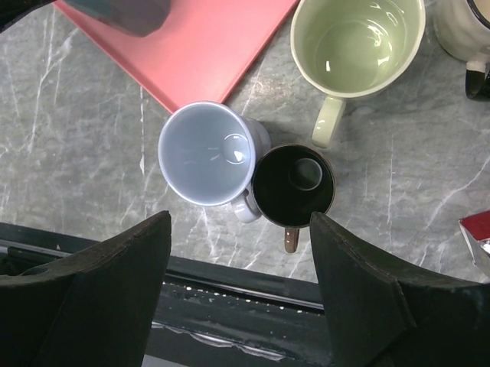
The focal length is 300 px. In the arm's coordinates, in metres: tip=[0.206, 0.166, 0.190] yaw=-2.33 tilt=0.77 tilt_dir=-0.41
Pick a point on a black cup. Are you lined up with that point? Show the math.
Black cup: at (292, 186)
Spot straight below the gripper: (301, 174)
Offset right in the picture ≈ -0.009 m
Offset up in the picture ≈ -0.013 m
Picture right, in the arm's axes = (cos(yaw), sin(yaw)) = (cos(-2.33), sin(-2.33)) = (-0.688, -0.725)
Picture up, in the arm's axes = (-sin(yaw), cos(yaw)) = (0.725, -0.688)
Move = offset right * picture right + offset up * picture up = -0.009 * (-0.688, -0.725) + (-0.013) * (0.725, -0.688) = (-0.003, 0.015) m
Target = tip + move = (0.206, 0.166) + (-0.003, 0.015) = (0.203, 0.181) m
Distance to move = sqrt((-0.003)^2 + 0.015^2) = 0.015 m
Lined up (within 0.02 m)? 0.015 < 0.02, so yes
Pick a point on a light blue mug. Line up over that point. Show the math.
Light blue mug: at (207, 153)
Spot straight below the gripper: (301, 174)
Offset right in the picture ≈ -0.086 m
Offset up in the picture ≈ 0.023 m
Picture right, in the arm's axes = (cos(yaw), sin(yaw)) = (cos(-2.33), sin(-2.33)) = (-0.688, -0.725)
Picture up, in the arm's axes = (-sin(yaw), cos(yaw)) = (0.725, -0.688)
Move = offset right * picture right + offset up * picture up = -0.086 * (-0.688, -0.725) + 0.023 * (0.725, -0.688) = (0.076, 0.047) m
Target = tip + move = (0.206, 0.166) + (0.076, 0.047) = (0.282, 0.213) m
Distance to move = sqrt(0.076^2 + 0.047^2) = 0.089 m
Lined up already (within 0.02 m)? 0.089 >= 0.02, so no
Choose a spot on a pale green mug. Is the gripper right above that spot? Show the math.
Pale green mug: at (356, 42)
Spot straight below the gripper: (301, 174)
Offset right in the picture ≈ 0.049 m
Offset up in the picture ≈ 0.126 m
Picture right, in the arm's axes = (cos(yaw), sin(yaw)) = (cos(-2.33), sin(-2.33)) = (-0.688, -0.725)
Picture up, in the arm's axes = (-sin(yaw), cos(yaw)) = (0.725, -0.688)
Move = offset right * picture right + offset up * picture up = 0.049 * (-0.688, -0.725) + 0.126 * (0.725, -0.688) = (0.058, -0.122) m
Target = tip + move = (0.206, 0.166) + (0.058, -0.122) = (0.264, 0.044) m
Distance to move = sqrt(0.058^2 + (-0.122)^2) = 0.135 m
Lined up (within 0.02 m)? 0.135 >= 0.02, so no
